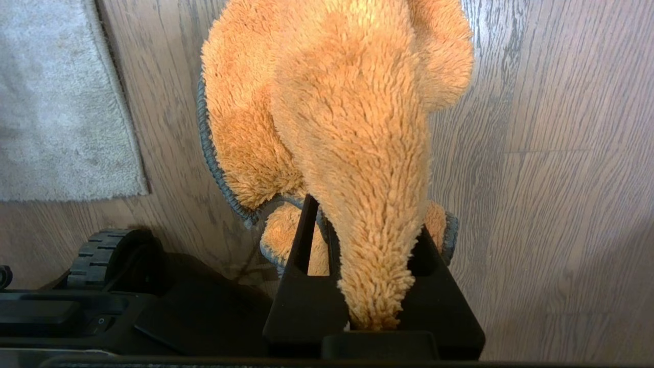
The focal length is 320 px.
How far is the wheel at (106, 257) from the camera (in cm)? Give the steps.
True size ≈ 6.5 cm
Edges: (89, 237), (119, 271)
Size in pixels = √((119 - 89)² + (271 - 237)²) = 45 px
Distance = focal length · true size / size in pixels = 320 · 6.5 / 45 = 46.2 cm
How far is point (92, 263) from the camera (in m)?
0.427
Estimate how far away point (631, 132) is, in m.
0.447
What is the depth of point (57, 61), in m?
0.416
